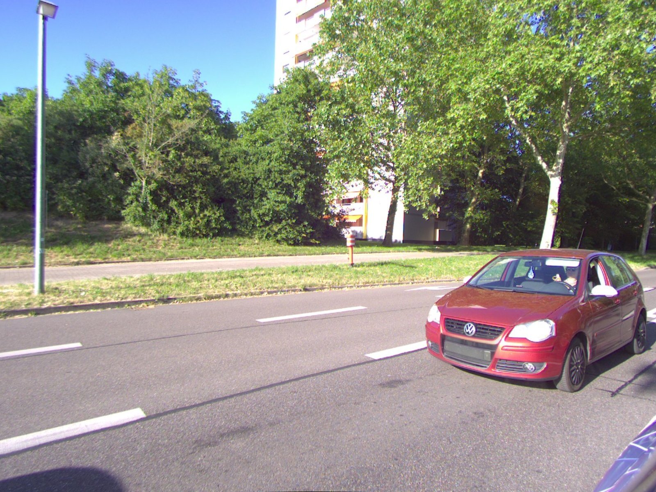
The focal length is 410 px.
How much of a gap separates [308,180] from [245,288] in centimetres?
1308

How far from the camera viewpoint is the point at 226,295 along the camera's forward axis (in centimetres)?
1059

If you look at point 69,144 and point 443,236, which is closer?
point 69,144

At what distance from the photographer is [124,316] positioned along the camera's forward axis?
7822 mm

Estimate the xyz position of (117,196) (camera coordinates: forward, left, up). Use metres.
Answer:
(19.18, 10.11, 2.28)

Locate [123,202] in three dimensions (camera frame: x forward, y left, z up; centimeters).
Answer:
(1930, 987, 201)

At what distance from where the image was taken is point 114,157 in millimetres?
19648

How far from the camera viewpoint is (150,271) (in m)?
12.9

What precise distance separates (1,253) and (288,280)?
1054 centimetres

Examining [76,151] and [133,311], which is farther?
[76,151]

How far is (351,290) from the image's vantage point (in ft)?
40.1

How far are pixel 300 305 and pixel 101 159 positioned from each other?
15.0 m

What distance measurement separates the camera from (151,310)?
8449mm

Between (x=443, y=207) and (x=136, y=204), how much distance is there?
39.0 meters

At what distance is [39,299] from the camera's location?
833cm

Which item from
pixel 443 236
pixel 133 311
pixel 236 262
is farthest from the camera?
pixel 443 236

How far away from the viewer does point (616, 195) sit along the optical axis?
4750cm

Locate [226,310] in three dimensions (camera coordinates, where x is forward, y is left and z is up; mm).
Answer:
(8675, 2183, -1328)

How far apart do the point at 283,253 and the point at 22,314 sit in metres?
12.8

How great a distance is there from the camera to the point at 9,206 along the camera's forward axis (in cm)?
1721

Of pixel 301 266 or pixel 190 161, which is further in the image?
pixel 190 161

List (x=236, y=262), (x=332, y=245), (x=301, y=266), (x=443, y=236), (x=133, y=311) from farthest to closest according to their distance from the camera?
1. (x=443, y=236)
2. (x=332, y=245)
3. (x=236, y=262)
4. (x=301, y=266)
5. (x=133, y=311)

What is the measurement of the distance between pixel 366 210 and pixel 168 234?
3187 centimetres
